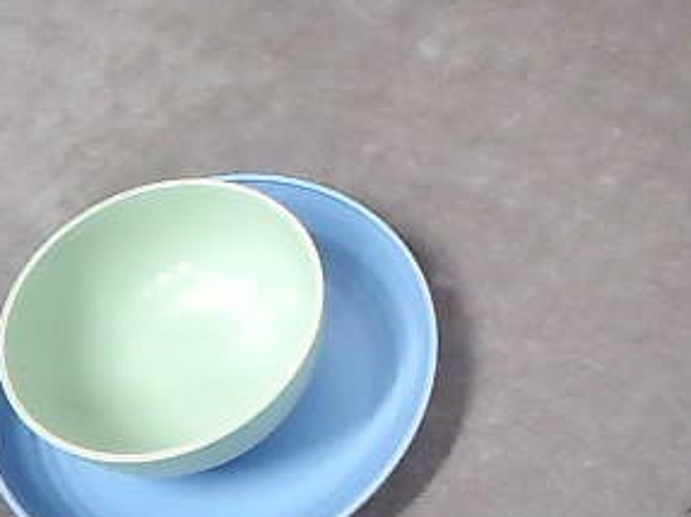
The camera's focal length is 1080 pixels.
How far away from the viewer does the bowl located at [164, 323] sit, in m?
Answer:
It's roughly 0.488 m from the lens.
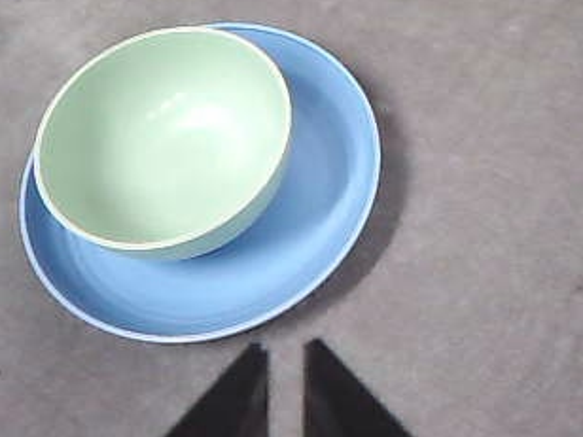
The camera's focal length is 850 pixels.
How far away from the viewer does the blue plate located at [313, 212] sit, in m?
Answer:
It's roughly 0.451 m from the lens.
